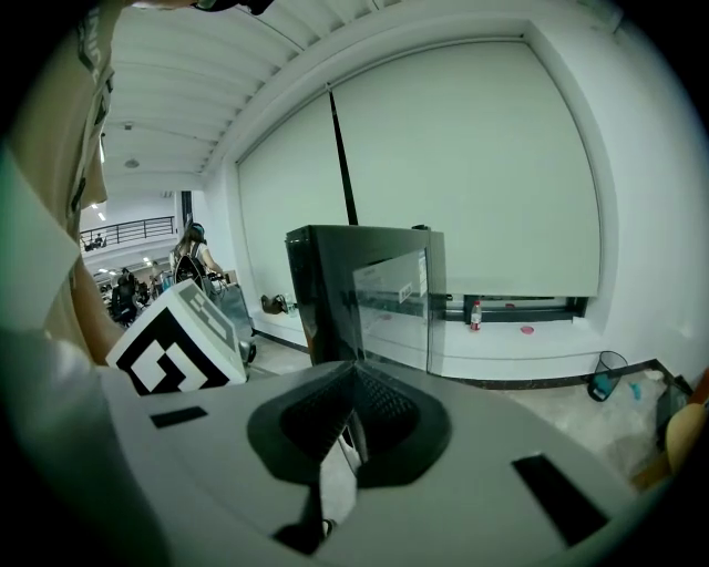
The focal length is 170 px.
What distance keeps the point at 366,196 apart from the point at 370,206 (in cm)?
8.7

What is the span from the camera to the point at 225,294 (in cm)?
183.2

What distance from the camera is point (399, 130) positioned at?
92.5 centimetres

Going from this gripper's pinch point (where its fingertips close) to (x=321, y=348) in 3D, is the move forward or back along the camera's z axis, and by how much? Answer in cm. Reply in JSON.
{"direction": "forward", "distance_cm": 2.6}

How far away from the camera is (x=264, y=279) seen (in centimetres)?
202.3

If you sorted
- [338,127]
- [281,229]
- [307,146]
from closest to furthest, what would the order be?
[338,127]
[307,146]
[281,229]

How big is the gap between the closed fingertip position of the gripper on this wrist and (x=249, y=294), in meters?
2.497

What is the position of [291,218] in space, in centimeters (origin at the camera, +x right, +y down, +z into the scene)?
(-62.7, -60.6, 154.9)

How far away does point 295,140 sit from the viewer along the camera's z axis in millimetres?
1318

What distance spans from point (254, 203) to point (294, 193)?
2.531ft

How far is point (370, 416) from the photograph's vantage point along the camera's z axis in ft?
0.275

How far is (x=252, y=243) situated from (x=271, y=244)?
47.9 centimetres

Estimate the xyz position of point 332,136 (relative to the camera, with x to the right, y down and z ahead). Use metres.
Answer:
(-0.186, -1.196, 1.143)

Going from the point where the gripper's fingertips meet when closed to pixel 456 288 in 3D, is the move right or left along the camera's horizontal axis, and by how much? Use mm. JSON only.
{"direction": "right", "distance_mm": 683}

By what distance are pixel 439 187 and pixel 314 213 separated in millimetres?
1019

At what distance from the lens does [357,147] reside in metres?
1.110

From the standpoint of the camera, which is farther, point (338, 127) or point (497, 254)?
point (338, 127)

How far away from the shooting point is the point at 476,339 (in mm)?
915

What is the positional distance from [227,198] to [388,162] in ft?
7.083

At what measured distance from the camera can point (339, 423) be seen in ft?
0.272

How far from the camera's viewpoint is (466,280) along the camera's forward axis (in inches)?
38.18

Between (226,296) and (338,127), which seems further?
(226,296)

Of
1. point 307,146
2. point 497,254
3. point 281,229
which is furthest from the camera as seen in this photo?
point 281,229

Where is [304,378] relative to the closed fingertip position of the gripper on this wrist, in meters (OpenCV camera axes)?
(-0.021, 0.000, -0.026)

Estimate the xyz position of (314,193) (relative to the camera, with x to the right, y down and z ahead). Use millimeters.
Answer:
(-361, -762, 1358)

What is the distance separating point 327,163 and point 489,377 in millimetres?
1955

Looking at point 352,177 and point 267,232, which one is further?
point 267,232
